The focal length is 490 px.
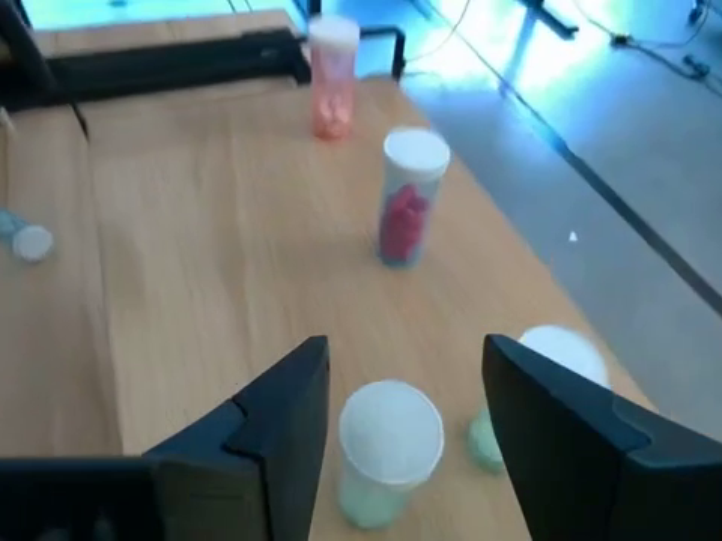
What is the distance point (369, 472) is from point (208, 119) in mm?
243

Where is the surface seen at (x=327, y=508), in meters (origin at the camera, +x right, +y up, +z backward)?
(-0.011, -0.080, -0.163)

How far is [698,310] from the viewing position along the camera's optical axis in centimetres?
149.1

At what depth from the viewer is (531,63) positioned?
2367 millimetres

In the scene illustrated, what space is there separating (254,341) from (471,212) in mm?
132

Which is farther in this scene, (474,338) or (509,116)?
(509,116)

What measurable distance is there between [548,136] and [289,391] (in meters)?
2.160

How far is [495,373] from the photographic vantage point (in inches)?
3.82

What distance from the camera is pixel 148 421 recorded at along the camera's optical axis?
0.177 m

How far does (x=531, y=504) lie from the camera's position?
0.270ft

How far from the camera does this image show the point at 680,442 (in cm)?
6.0

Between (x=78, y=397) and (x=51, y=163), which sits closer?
(x=78, y=397)

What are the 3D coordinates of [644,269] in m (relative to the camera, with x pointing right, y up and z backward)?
(0.933, 0.002, -1.582)

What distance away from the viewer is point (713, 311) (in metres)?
1.491

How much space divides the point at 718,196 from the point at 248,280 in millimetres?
2185

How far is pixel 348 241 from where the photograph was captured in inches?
9.37

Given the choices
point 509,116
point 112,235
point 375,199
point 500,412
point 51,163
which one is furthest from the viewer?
point 509,116
